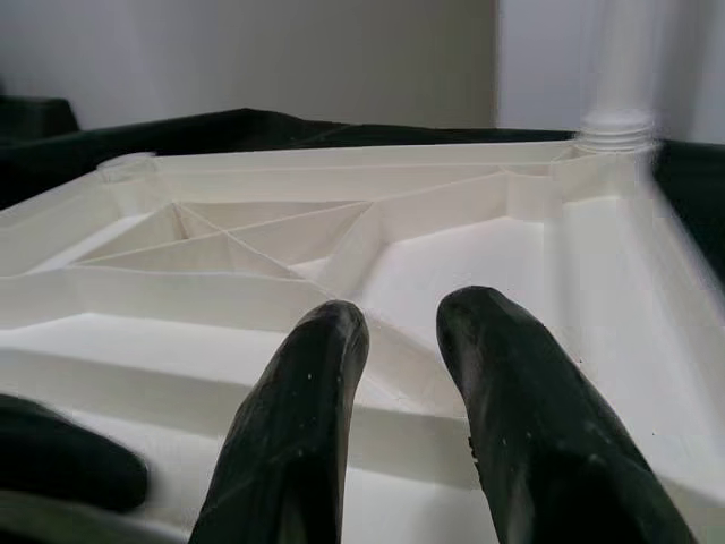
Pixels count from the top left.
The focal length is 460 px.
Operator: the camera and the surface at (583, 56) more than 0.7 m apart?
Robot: no
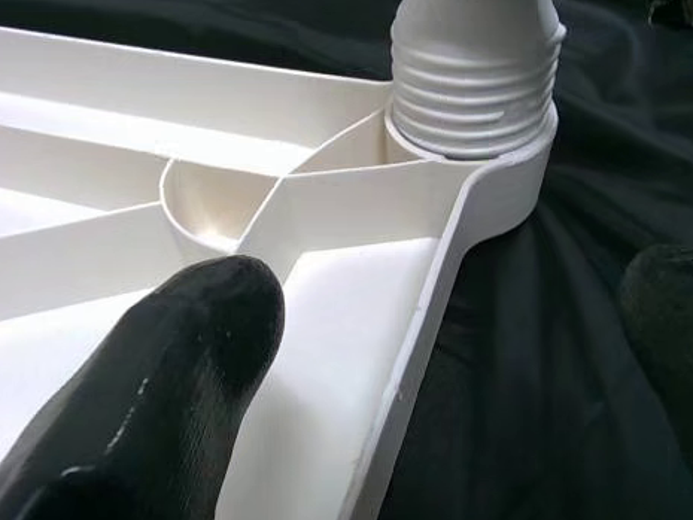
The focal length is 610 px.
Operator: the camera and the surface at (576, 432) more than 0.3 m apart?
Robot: no
